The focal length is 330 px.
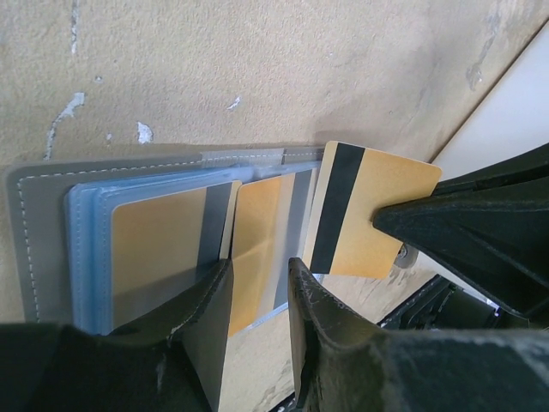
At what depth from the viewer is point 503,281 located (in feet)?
0.505

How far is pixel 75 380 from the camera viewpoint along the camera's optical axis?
3.6 cm

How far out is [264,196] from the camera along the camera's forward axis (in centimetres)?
15.6

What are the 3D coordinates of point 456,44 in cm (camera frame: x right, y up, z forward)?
(12.3, 11.4, 22.8)

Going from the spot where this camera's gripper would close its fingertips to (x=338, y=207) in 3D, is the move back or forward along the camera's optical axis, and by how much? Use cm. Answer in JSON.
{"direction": "forward", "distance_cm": 2.3}

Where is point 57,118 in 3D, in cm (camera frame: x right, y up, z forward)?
(-6.2, 2.5, 9.2)

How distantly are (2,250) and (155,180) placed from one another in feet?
0.157

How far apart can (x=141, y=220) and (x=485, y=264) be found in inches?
6.01

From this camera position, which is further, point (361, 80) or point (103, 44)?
point (361, 80)

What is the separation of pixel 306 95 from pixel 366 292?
0.667 ft

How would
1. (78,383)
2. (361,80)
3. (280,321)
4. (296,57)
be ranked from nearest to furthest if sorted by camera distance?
1. (78,383)
2. (296,57)
3. (361,80)
4. (280,321)

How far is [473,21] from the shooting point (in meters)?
0.233

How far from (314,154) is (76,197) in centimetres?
11.0

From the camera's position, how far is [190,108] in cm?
11.7

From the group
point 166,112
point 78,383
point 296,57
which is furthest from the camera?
point 296,57

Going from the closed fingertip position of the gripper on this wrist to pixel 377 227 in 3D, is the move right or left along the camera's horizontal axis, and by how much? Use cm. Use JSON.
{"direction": "right", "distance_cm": 5.9}

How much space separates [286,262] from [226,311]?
73 mm

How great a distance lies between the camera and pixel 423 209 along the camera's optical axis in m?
0.155

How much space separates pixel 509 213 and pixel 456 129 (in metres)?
0.182

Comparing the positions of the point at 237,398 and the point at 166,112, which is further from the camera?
the point at 237,398

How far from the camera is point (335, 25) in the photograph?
14.7 centimetres

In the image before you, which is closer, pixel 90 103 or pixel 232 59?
pixel 90 103

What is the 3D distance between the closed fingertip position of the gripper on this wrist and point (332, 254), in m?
0.056

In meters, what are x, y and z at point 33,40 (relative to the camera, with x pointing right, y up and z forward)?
(-0.061, 0.042, 0.082)

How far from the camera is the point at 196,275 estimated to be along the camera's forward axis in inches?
5.64

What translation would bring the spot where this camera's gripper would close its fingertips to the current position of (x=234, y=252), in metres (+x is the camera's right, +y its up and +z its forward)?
(-0.012, 0.004, 0.007)

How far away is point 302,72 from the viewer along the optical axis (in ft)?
0.476
